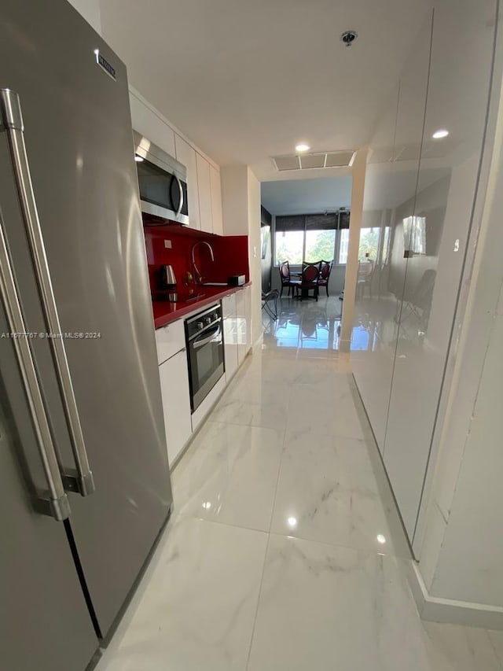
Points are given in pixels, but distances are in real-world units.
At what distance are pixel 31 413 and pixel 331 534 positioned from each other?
51.8 inches

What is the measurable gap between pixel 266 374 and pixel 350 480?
149 centimetres

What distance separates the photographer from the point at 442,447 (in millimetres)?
898

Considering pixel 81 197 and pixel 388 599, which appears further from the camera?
pixel 388 599

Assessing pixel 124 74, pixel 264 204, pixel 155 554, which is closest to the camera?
pixel 124 74

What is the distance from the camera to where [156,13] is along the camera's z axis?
1.16m

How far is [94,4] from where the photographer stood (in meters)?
1.02

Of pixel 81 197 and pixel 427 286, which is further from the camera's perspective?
pixel 427 286

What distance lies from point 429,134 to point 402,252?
486 mm

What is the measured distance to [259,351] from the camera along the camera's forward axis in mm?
3668

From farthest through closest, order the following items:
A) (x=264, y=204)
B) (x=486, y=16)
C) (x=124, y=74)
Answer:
1. (x=264, y=204)
2. (x=124, y=74)
3. (x=486, y=16)

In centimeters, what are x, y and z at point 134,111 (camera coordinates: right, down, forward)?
(-68, -131, 160)

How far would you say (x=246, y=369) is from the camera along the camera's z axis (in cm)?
311

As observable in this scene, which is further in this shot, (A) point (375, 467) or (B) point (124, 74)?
(A) point (375, 467)

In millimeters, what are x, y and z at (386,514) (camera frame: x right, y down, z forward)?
(668, 889, 1354)

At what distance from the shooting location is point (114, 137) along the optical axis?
862 millimetres

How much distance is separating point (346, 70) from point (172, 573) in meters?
2.61

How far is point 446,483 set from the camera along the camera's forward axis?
0.88 meters

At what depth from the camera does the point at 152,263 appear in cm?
225

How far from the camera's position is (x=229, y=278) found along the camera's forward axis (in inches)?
113

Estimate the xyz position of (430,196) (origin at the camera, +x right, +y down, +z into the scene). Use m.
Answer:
(0.68, -0.53, 1.05)

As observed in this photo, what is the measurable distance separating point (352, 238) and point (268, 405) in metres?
2.28

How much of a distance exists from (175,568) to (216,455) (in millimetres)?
678
